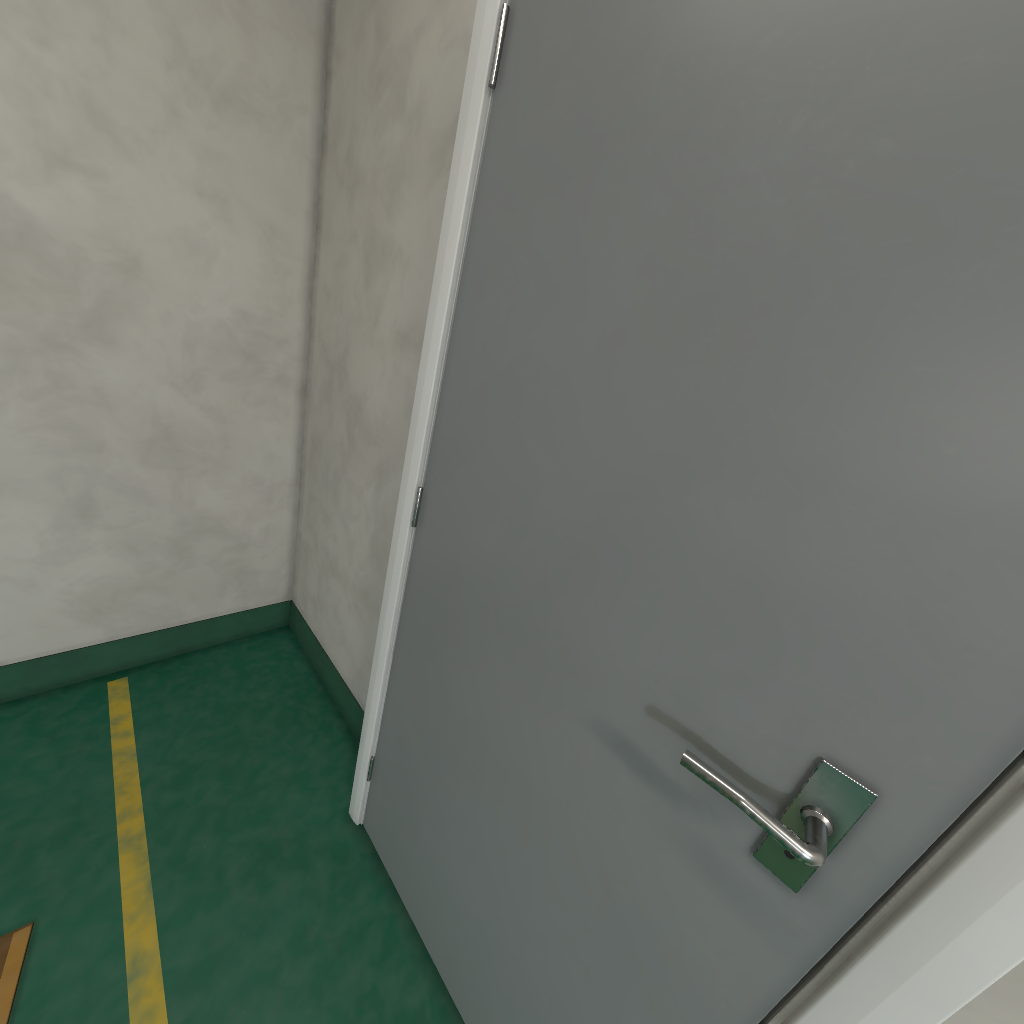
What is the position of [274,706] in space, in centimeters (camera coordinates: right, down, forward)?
(-90.2, 73.9, 138.1)

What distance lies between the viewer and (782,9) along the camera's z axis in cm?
33.0

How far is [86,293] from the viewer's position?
38.42 inches

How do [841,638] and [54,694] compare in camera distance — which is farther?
[54,694]

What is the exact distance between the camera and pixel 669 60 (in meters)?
0.39

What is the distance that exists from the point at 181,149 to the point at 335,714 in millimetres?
1837

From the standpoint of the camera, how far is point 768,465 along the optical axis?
363mm

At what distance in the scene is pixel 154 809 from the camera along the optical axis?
1021 mm

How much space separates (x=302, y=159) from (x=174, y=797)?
1.99 m

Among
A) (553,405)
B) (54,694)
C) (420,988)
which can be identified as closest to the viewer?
(553,405)

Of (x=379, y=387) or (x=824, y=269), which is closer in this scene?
(x=824, y=269)

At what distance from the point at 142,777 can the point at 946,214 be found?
1929 mm

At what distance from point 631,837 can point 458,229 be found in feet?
3.16

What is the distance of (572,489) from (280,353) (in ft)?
4.44

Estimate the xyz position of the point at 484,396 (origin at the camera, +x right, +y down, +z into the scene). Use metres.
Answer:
(-0.047, -0.197, 0.620)

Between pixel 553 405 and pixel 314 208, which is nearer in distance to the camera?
pixel 553 405

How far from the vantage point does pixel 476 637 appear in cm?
68.2

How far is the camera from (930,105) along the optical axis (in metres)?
0.28

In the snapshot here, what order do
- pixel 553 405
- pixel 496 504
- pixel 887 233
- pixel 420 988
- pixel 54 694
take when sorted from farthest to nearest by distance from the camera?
pixel 54 694 → pixel 420 988 → pixel 496 504 → pixel 553 405 → pixel 887 233

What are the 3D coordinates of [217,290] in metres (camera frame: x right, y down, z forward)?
(-0.931, -0.700, 1.150)

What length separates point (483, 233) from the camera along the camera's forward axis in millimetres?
593

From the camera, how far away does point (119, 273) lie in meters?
1.00

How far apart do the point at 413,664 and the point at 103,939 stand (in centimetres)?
89.3
